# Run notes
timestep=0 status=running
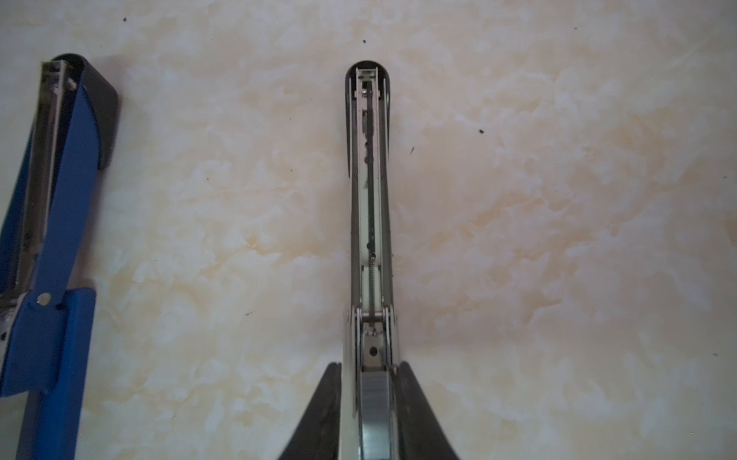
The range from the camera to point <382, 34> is 7.8 inches.
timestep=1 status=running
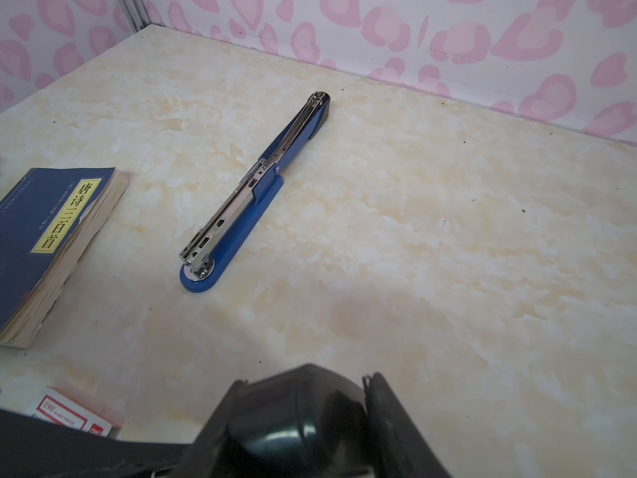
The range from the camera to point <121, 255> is 10.4 inches.
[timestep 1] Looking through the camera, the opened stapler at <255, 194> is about 11.0 inches away.
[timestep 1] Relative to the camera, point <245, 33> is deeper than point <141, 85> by 3.2 inches.
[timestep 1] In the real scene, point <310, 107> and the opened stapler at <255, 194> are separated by 5.6 inches, point to point.
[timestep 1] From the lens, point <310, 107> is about 13.6 inches away.
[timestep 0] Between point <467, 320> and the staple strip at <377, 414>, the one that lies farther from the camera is point <467, 320>.
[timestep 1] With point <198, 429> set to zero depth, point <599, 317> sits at 2.0 inches.
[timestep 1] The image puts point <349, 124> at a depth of 14.7 inches.
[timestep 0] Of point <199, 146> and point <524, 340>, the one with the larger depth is point <199, 146>.
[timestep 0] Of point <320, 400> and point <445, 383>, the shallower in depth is point <320, 400>.
